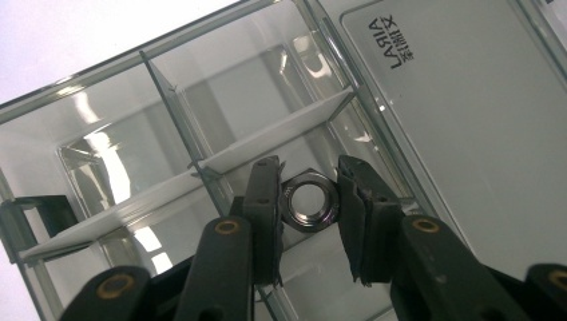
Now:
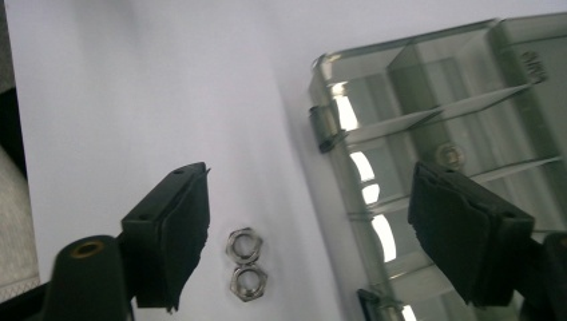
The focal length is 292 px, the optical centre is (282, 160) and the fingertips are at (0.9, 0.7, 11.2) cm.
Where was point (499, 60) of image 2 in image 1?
[328, 45]
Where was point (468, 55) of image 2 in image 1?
[296, 39]
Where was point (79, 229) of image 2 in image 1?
out of view
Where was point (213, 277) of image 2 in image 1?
out of view
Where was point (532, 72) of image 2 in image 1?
[390, 49]
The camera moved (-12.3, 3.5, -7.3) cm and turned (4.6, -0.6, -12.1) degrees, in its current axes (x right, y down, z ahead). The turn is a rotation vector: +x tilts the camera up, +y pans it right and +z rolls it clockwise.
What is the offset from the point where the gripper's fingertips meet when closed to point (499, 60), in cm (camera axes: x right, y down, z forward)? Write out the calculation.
Match in image 1: (328, 45)
Lens distortion: small
Corrected for the turn = (328, 45) rotated by (-4.6, 0.6, 12.1) degrees = (350, 83)
Disparity in x = 350 - 499 = -149 px
Pixels from centre = 350 - 282 = 68 px
Depth = (focal length · move right - pixels from centre · move ahead) / disparity = (292 · (-12.3) - 68 · (-7.3)) / (-149) = (-3591.6 - (-496.4)) / (-149) = -3095.2 / (-149) = 20.8 cm
Right of the camera = (x - centre x) · depth / focal length = (499 - 282) · 20.8 / 292 = 15.5 cm
Down from the camera = (y - centre y) · depth / focal length = (60 - 160) · 20.8 / 292 = -7.1 cm
From the fingertips = (right, down, depth) - fingertips = (15.5, -7.1, 20.8) - (0.9, 0.7, 11.2) = (14.6, -7.8, 9.6) cm
Between the fingers? no
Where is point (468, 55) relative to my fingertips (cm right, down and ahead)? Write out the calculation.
Match in image 1: (296, 39)
Lens distortion: small
Corrected for the turn = (296, 39) rotated by (-4.6, 0.6, 12.1) degrees = (321, 71)
Disparity in x = 321 - 468 = -147 px
Pixels from centre = 321 - 282 = 39 px
Depth = (focal length · move right - pixels from centre · move ahead) / disparity = (292 · (-12.3) - 39 · (-7.3)) / (-147) = (-3591.6 - (-284.7)) / (-147) = -3306.9 / (-147) = 22.5 cm
Right of the camera = (x - centre x) · depth / focal length = (468 - 282) · 22.5 / 292 = 14.3 cm
Down from the camera = (y - centre y) · depth / focal length = (55 - 160) · 22.5 / 292 = -8.1 cm
From the fingertips = (right, down, depth) - fingertips = (14.3, -8.1, 22.5) - (0.9, 0.7, 11.2) = (13.4, -8.8, 11.3) cm
Between the fingers? no
